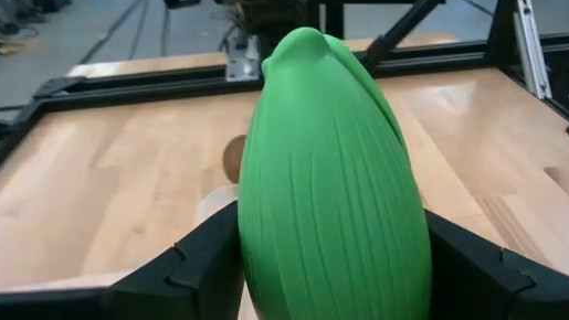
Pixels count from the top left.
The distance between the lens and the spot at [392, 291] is 70 millimeters.
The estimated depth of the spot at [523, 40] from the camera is 503 millimeters.
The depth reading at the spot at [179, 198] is 384 millimeters.
